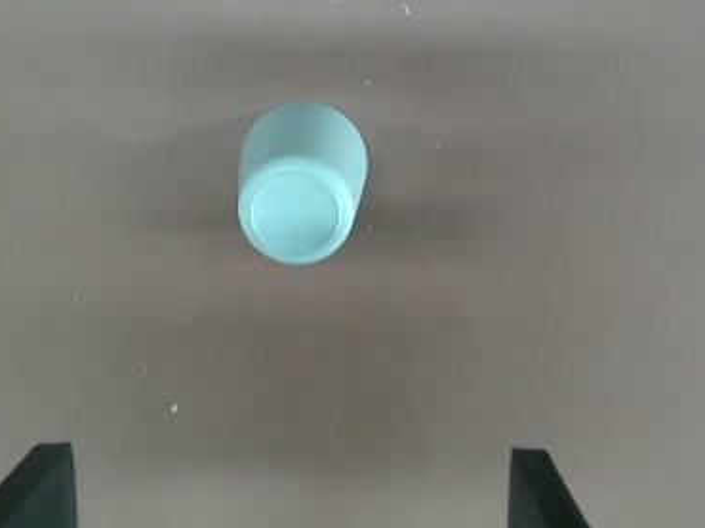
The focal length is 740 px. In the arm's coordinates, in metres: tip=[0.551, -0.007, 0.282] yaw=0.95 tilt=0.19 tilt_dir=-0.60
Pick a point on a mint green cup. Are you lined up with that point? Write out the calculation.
Mint green cup: at (298, 183)
Going straight down, the gripper lands at: (319, 197)
Gap right in the image ≈ -0.010 m
Gap up in the image ≈ 0.007 m
Image right, in the arm's axes = (cos(yaw), sin(yaw)) = (cos(0.95), sin(0.95)) = (0.582, 0.813)
Image up, in the arm's axes = (-sin(yaw), cos(yaw)) = (-0.813, 0.582)
Move = gap right · image right + gap up · image up = -0.010 · (0.582, 0.813) + 0.007 · (-0.813, 0.582) = (-0.012, -0.004) m
Target = tip + move = (0.551, -0.007) + (-0.012, -0.004) = (0.539, -0.011) m
Length of the move = √((-0.012)² + (-0.004)²) = 0.013 m
Lined up (within 0.02 m)? 0.013 < 0.02, so yes
